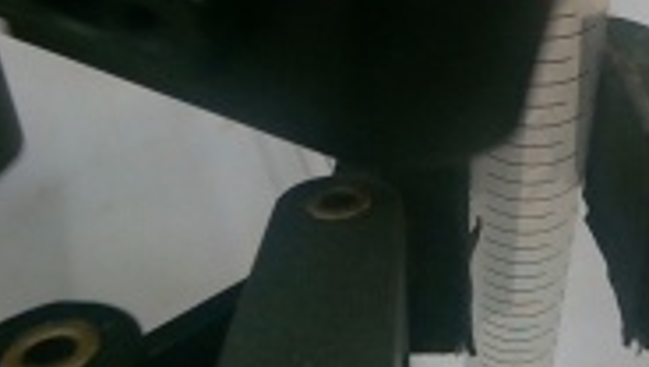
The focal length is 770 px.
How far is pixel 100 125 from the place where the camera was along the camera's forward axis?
0.307 m

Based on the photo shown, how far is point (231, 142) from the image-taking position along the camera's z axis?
28.5 centimetres

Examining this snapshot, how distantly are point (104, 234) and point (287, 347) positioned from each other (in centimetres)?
21.9

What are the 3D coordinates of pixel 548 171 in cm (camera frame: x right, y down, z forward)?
(2.9, -0.1, 9.8)

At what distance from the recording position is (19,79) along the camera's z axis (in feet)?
1.101

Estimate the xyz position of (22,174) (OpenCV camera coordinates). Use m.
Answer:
(-0.104, -0.005, 0.298)

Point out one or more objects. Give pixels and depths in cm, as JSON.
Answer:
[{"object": "orange-capped tube", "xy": [555, 107], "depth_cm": 8.9}]

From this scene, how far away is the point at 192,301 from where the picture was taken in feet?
0.806

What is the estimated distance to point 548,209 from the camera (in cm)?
10.2

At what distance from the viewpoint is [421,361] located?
214mm

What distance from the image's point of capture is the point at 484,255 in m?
0.108

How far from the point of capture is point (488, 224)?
104 millimetres
